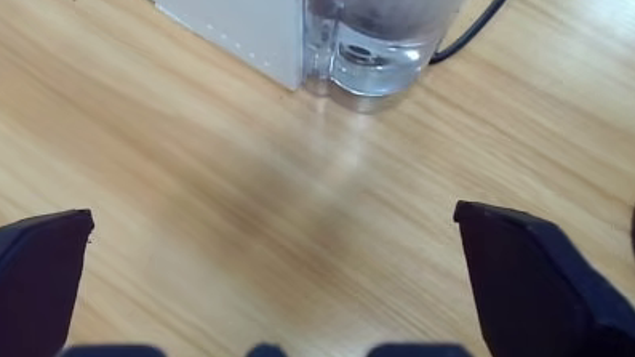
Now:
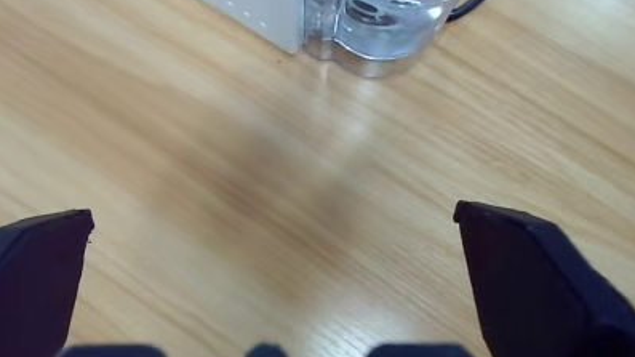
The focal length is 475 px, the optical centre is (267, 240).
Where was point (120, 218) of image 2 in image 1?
[131, 235]
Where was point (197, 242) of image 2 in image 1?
[202, 258]
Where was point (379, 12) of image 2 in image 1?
[372, 54]
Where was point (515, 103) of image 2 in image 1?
[495, 136]
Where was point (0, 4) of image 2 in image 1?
[31, 42]
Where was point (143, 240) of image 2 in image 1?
[152, 256]
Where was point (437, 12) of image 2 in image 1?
[415, 54]
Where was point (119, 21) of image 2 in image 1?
[137, 60]
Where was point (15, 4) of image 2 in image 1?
[44, 43]
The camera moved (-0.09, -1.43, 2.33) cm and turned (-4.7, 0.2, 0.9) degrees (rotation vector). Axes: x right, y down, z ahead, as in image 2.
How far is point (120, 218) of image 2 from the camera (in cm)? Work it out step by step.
In image 1: (131, 235)
Lens distortion: small
With the camera's turn undone = (131, 235) rotated by (4.7, -0.2, -0.9) degrees = (128, 198)
Parallax in y = 198 − 218 = -20 px
Pixels from centre = 198 − 240 = -42 px
Depth = (focal length × move down − pixels from centre × move ahead) / parallax = (475 × (-1.43) − (-42) × 2.33) / (-20) = (-679.25 − (-97.86)) / (-20) = -581.39 / (-20) = 29.1 cm
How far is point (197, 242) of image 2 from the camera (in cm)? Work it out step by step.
In image 1: (202, 258)
Lens distortion: small
With the camera's turn undone = (202, 258) rotated by (4.7, -0.2, -0.9) degrees = (200, 220)
Parallax in y = 220 − 242 = -22 px
Pixels from centre = 220 − 240 = -20 px
Depth = (focal length × move down − pixels from centre × move ahead) / parallax = (475 × (-1.43) − (-20) × 2.33) / (-22) = (-679.25 − (-46.6)) / (-22) = -632.65 / (-22) = 28.8 cm
